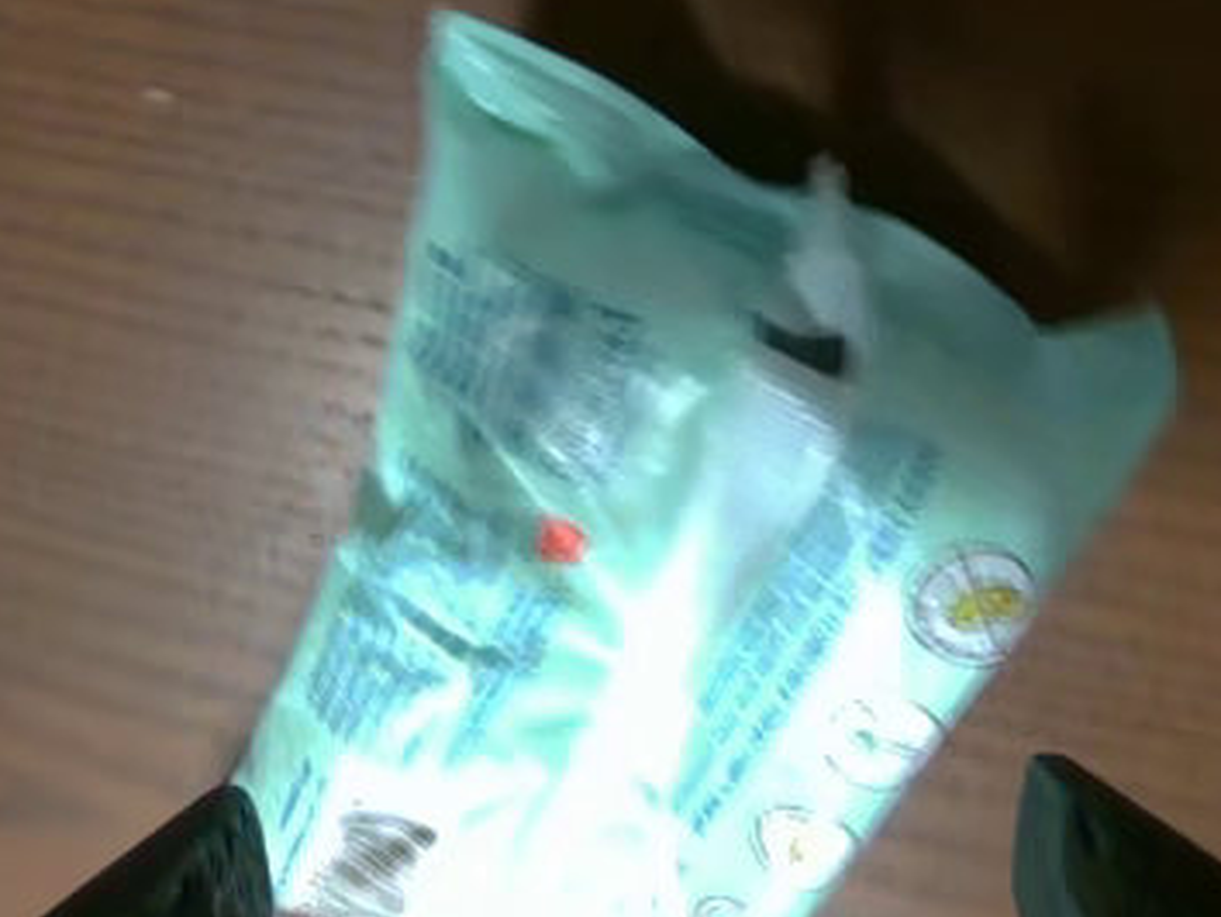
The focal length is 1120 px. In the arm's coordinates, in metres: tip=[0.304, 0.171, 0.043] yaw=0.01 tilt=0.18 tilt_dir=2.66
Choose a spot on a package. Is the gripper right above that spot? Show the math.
Package: at (750, 460)
Spot straight below the gripper: (658, 689)
Gap right in the picture ≈ 0.009 m
Gap up in the picture ≈ 0.028 m
Picture right, in the arm's axes = (cos(yaw), sin(yaw)) = (cos(0.01), sin(0.01)) = (1.000, 0.010)
Picture up, in the arm's axes = (-sin(yaw), cos(yaw)) = (-0.010, 1.000)
Move = gap right × picture right + gap up × picture up = 0.009 × (1.000, 0.010) + 0.028 × (-0.010, 1.000) = (0.009, 0.028) m
Target = tip + move = (0.304, 0.171) + (0.009, 0.028) = (0.313, 0.199) m
Distance to move = √(0.009² + 0.028²) = 0.029 m
Lined up (within 0.02 m)? 0.029 ≥ 0.02, so no
